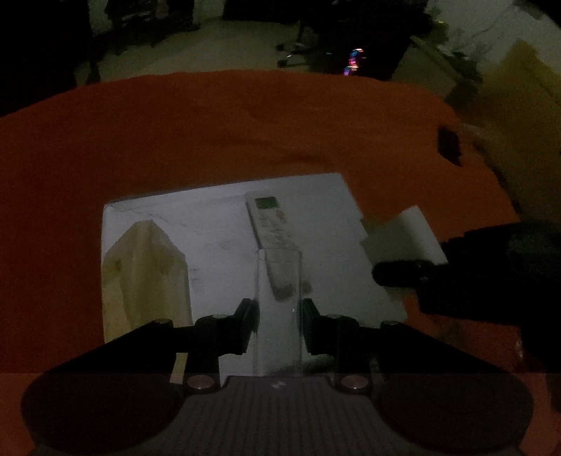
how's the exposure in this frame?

dim and underexposed

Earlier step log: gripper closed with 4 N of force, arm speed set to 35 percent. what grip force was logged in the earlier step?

The logged grip force was 4 N.

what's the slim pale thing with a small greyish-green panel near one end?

It looks like a remote control with a small display.

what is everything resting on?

a reddish-brown tabletop

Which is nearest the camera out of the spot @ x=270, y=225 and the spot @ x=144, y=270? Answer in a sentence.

Looking at the spot @ x=270, y=225 and the spot @ x=144, y=270, the camera sits closer to the spot @ x=144, y=270.

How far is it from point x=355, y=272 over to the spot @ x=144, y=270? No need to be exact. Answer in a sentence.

The segment joining point x=355, y=272 and the spot @ x=144, y=270 has a length of 243 mm.

